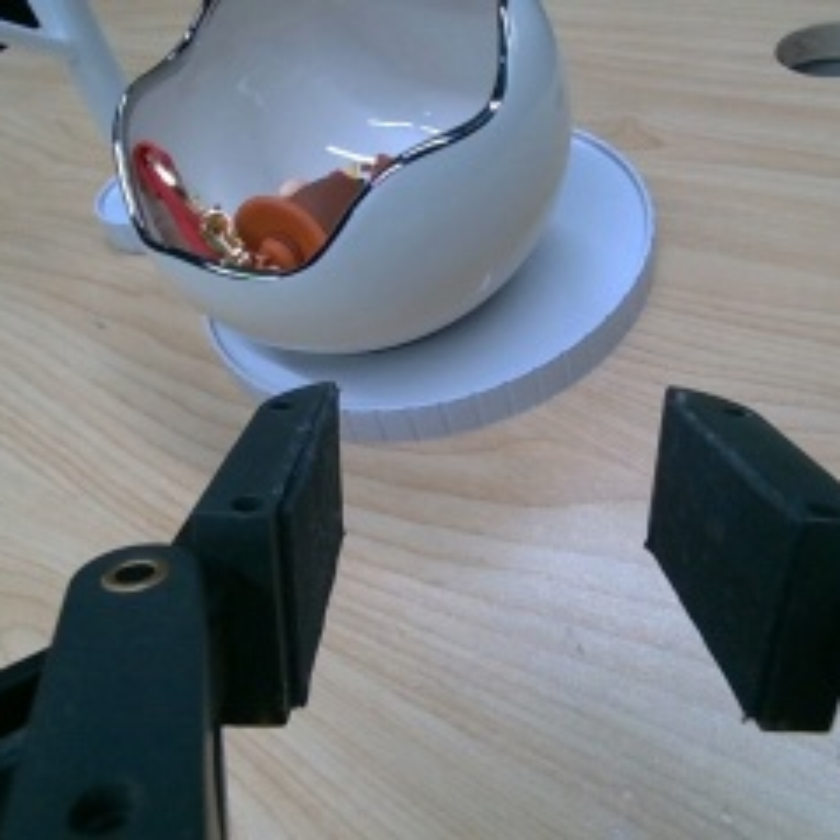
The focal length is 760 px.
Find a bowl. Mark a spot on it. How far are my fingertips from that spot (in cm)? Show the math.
Where the fingertips would meet: at (496, 464), depth ≈ 11.2 cm
Bowl: at (341, 131), depth ≈ 27.4 cm
Forward = object depth − fingertip depth = 27.4 − 11.2 = 16.2 cm
Right of the fingertips ≈ -4.3 cm
Down from the fingertips ≈ -11.0 cm
Straight-line distance = √(forward² + right² + down²) = √(16.2² + (-4.3)² + (-11.0)²) = 20.0 cm
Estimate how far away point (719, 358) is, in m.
0.235
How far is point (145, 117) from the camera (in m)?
0.240
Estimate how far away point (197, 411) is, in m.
0.269
